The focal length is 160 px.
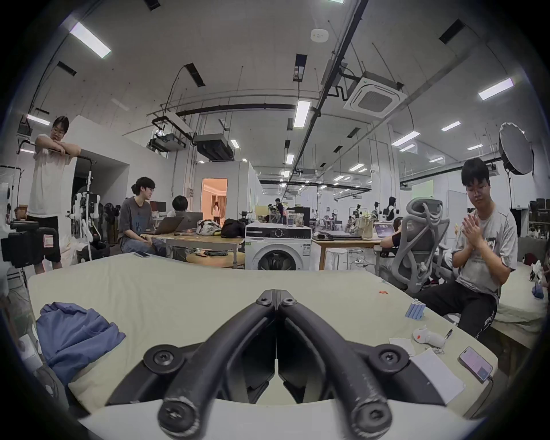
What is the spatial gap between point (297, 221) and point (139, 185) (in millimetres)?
1776

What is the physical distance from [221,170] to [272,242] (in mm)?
5680

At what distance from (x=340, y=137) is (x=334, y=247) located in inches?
305.05

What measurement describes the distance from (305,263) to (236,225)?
0.713 m

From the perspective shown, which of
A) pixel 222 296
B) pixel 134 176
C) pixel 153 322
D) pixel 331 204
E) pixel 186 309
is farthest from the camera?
pixel 331 204

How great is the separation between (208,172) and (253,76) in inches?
157.88

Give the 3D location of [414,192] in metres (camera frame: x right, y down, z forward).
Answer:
(4.381, -0.881, 3.851)

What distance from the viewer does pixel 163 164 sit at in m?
5.006

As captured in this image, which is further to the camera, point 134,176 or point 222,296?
point 134,176

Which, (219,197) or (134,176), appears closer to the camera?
(134,176)

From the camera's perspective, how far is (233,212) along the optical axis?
6273 millimetres

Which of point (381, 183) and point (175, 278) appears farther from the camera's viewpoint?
point (381, 183)

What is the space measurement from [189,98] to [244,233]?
5.934 m

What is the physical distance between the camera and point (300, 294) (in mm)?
743

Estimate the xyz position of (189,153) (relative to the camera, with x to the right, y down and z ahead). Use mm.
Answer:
(-3411, -2680, 5572)

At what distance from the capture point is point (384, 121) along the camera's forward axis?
397.7 centimetres

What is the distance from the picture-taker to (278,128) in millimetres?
6953

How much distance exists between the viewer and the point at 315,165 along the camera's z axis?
29.108 ft

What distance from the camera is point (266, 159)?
8.495 m

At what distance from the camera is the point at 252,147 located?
8377 millimetres

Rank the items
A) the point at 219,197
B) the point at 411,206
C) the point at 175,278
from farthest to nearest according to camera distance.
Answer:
the point at 219,197, the point at 411,206, the point at 175,278

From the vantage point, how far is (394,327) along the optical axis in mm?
390

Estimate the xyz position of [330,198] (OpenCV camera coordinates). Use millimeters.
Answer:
(2856, -1150, 8056)
